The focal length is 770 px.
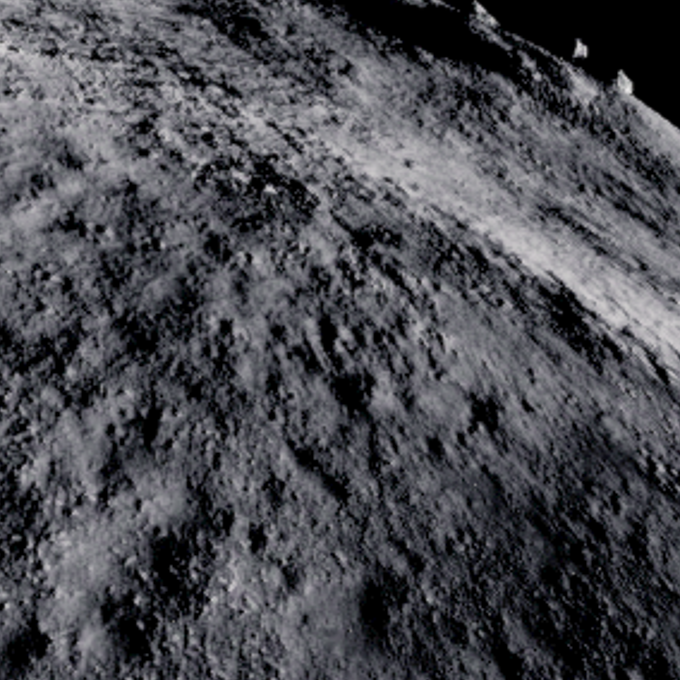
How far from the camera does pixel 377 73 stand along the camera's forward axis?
204 ft

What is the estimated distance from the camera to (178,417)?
11.6m

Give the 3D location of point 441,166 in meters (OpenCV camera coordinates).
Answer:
(5.71, -9.25, 43.80)

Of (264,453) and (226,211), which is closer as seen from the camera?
(264,453)

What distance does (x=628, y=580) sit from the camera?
11.8 meters

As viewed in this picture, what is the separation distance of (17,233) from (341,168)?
16.8m

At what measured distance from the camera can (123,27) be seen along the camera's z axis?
39938 millimetres

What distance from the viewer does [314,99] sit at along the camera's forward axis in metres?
44.8

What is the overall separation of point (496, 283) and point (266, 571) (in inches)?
601

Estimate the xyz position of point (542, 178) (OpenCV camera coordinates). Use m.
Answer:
(14.54, -11.16, 56.17)

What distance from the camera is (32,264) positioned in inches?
539

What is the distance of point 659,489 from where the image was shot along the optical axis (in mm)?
14756

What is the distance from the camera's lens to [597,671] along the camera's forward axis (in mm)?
9850

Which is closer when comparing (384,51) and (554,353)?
(554,353)

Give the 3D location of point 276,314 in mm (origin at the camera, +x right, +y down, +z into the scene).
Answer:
(-1221, -411, 15476)

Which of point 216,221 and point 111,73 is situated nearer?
point 216,221

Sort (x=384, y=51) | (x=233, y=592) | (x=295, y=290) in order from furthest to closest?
(x=384, y=51) > (x=295, y=290) > (x=233, y=592)

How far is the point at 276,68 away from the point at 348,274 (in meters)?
34.2

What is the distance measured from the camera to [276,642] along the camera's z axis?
8.63 metres

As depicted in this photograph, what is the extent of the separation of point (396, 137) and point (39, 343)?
120 feet

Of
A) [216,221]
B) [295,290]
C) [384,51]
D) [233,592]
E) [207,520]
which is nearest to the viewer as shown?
[233,592]

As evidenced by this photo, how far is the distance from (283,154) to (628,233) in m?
32.6

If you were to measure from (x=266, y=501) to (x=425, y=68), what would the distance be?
66686 millimetres
